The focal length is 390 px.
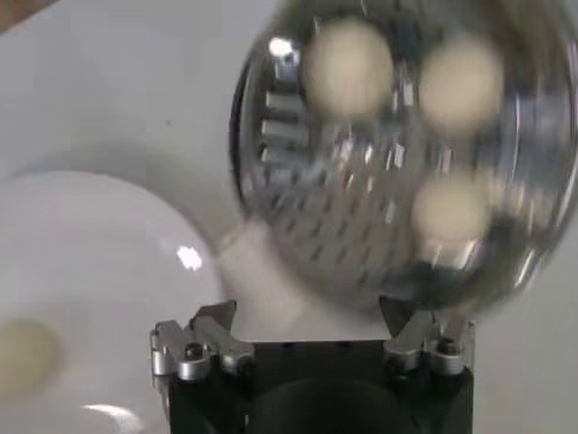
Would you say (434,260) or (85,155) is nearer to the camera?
(434,260)

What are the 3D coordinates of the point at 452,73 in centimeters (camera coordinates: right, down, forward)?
(14.4, -12.6, 33.8)

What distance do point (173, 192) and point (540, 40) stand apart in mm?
396

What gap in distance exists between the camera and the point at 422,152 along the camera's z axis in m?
0.363

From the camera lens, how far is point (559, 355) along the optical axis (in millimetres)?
610

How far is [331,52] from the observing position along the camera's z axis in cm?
30.7

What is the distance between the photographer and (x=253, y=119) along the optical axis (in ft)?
1.049

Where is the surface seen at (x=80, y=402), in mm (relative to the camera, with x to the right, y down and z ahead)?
(-248, 221, 461)

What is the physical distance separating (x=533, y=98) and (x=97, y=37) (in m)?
0.447

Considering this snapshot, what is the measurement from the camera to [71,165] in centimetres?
43.4

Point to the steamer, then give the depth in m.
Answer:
[332,201], 0.349 m

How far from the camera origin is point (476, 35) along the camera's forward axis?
1.116ft

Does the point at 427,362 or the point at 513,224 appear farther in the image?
the point at 513,224

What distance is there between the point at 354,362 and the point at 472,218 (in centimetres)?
24.4

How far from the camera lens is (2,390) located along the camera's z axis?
433 mm

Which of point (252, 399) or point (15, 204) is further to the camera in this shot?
point (15, 204)

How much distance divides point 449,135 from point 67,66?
1.318 ft

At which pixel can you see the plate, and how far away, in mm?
[73,260], 440 mm

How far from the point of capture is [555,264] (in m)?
0.592
